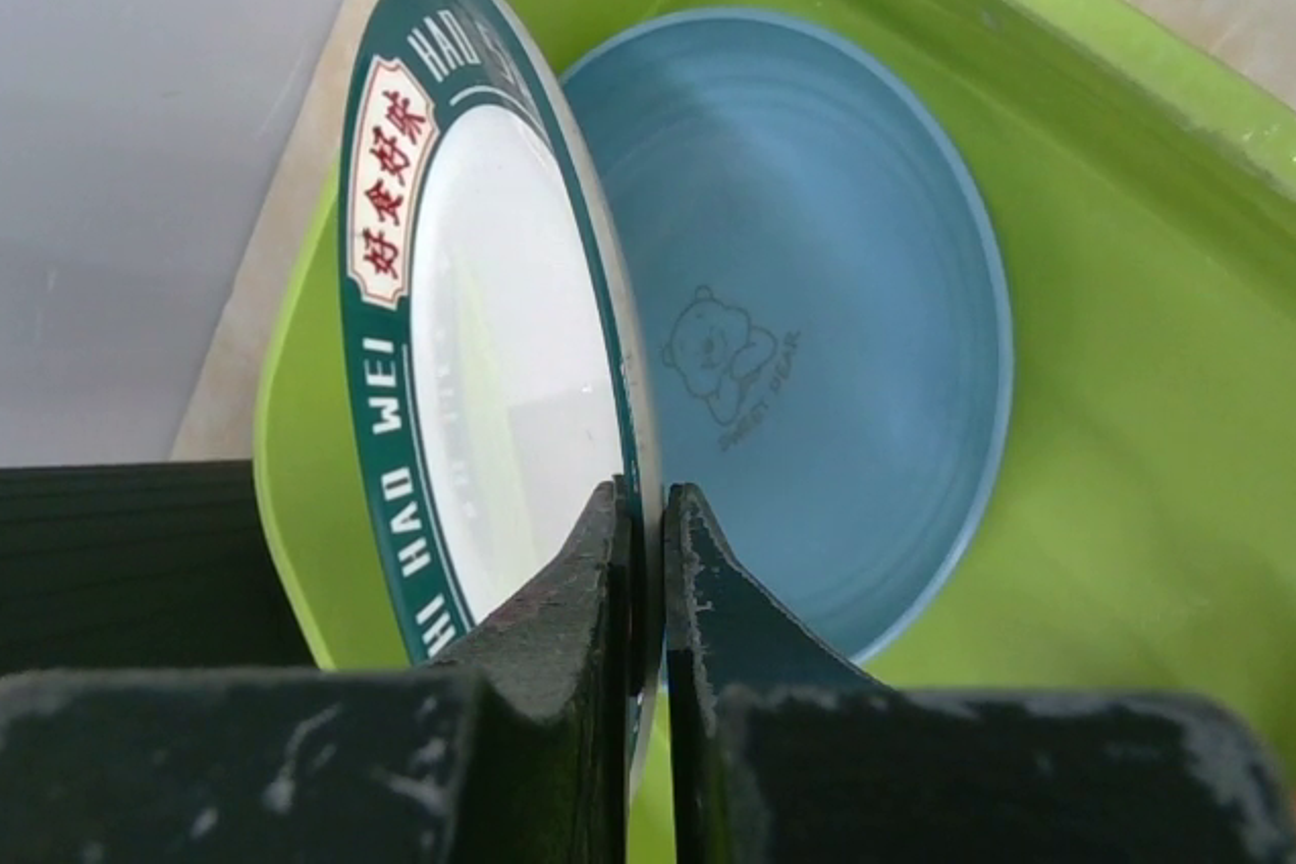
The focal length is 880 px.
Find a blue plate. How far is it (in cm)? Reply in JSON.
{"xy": [807, 243], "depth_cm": 25.1}
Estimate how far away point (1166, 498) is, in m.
0.20
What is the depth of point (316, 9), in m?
0.41
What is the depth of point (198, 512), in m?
0.33
